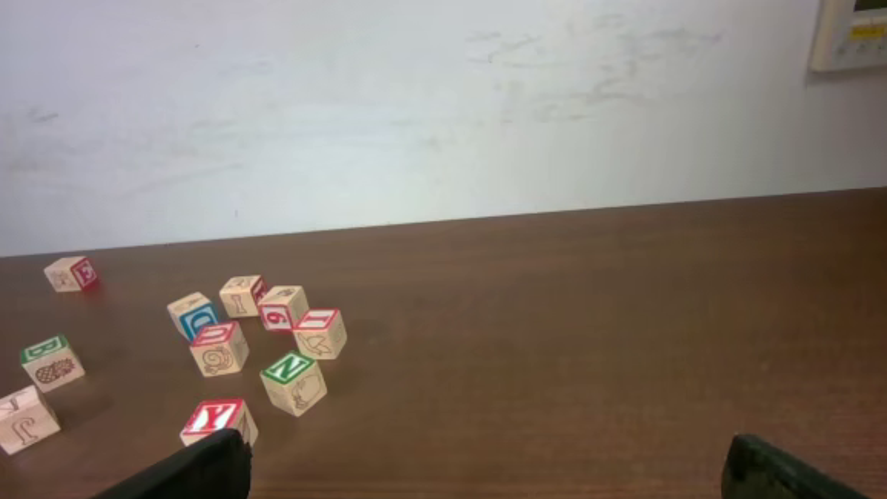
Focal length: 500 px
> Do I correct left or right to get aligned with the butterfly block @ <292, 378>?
left
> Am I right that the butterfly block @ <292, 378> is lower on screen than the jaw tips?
no
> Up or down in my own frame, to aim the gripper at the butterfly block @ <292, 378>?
down
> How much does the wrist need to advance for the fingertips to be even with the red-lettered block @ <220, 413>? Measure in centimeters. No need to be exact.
18 cm
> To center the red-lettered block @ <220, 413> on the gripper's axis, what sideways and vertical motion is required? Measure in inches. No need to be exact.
left 7 in, down 6 in
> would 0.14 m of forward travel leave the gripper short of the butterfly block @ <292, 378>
yes
